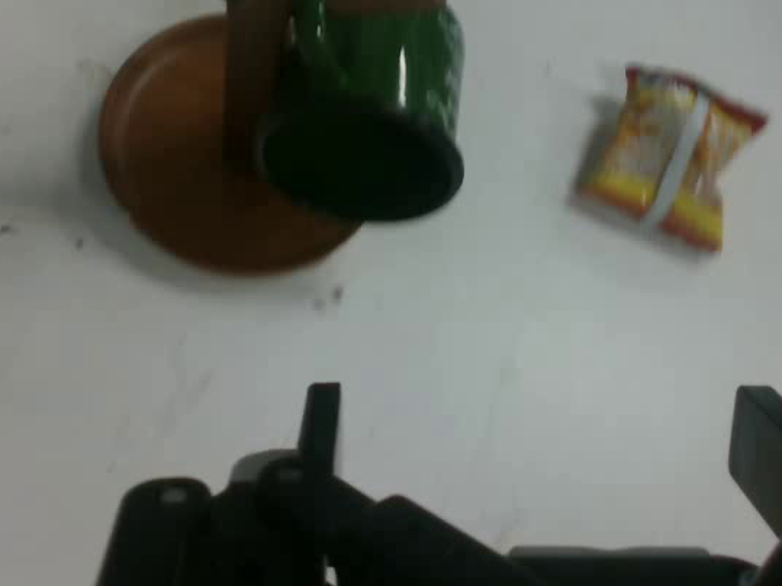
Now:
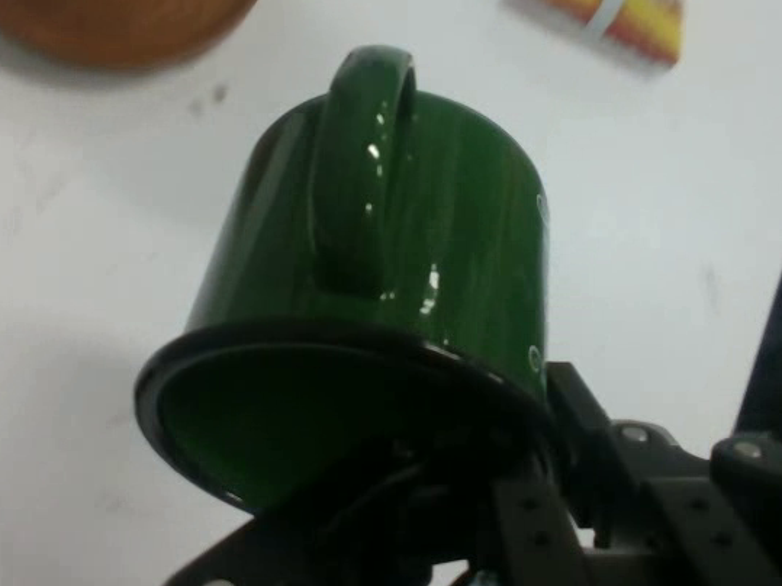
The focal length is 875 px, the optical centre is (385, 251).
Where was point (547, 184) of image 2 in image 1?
[621, 357]
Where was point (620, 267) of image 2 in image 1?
[692, 429]
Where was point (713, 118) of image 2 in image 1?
[755, 293]
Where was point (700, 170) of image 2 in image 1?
[750, 339]
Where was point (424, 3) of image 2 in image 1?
[502, 206]
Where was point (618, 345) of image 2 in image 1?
[699, 502]
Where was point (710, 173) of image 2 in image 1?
[759, 342]
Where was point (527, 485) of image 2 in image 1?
on the gripper
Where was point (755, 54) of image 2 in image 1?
out of view
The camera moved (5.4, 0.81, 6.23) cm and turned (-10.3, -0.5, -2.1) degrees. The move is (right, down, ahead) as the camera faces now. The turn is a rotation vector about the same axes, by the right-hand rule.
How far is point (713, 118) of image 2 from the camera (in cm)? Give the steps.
In image 1: (755, 293)
Lens distortion: small
Without the rotation = (755, 293) rotated by (10.3, 0.5, 2.1) degrees = (767, 149)
Disparity in x = 767 - 713 = 54 px
Pixels from centre = 767 - 385 = 382 px
Depth = (focal length * move right - pixels from centre * move ahead) / disparity = (875 * 5.4 - 382 * 6.23) / 54 = (4725 - 2379.86) / 54 = 2345.14 / 54 = 43.4 cm
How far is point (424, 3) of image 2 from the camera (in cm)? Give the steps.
In image 1: (502, 206)
Lens distortion: small
Without the rotation = (502, 206) rotated by (10.3, 0.5, 2.1) degrees = (517, 50)
Disparity in x = 517 - 424 = 93 px
Pixels from centre = 517 - 385 = 132 px
Depth = (focal length * move right - pixels from centre * move ahead) / disparity = (875 * 5.4 - 132 * 6.23) / 93 = (4725 - 822.36) / 93 = 3902.64 / 93 = 42.0 cm
